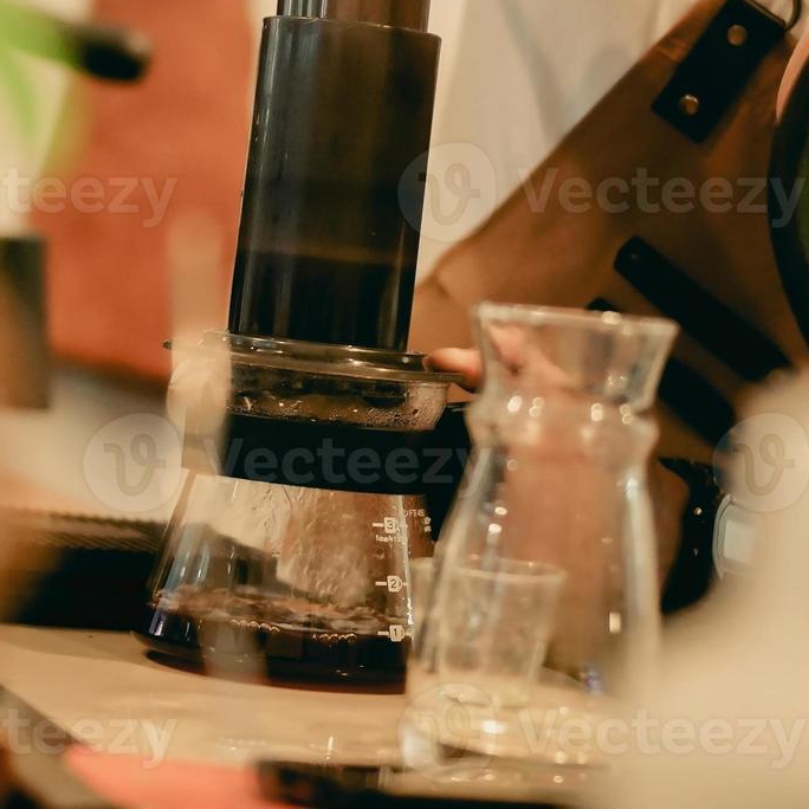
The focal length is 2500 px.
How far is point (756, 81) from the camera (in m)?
1.29
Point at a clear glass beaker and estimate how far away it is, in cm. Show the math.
Position in the image: (538, 534)
Opposite edges: (505, 761), (583, 311)
Size in pixels = √((583 - 505)² + (761 - 311)²) = 457 px
Physical size ≈ 12.1 cm
Depth = focal length × physical size / size in pixels = 2500 × 12.1 / 457 = 66.2 cm
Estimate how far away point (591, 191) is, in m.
1.32
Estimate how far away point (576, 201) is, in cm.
132.7
